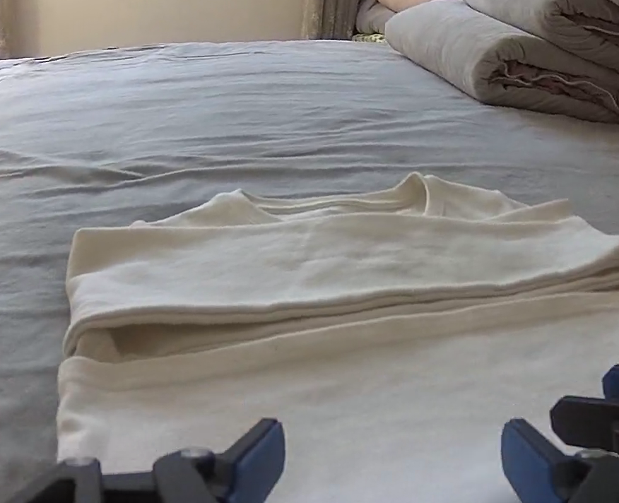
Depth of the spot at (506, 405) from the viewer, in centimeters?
roughly 21.3 centimeters
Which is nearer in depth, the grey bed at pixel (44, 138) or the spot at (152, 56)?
the grey bed at pixel (44, 138)
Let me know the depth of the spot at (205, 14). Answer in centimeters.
roughly 229.1 centimeters
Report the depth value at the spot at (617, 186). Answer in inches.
roughly 19.7 inches
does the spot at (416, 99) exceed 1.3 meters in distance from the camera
no
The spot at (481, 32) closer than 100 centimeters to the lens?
yes
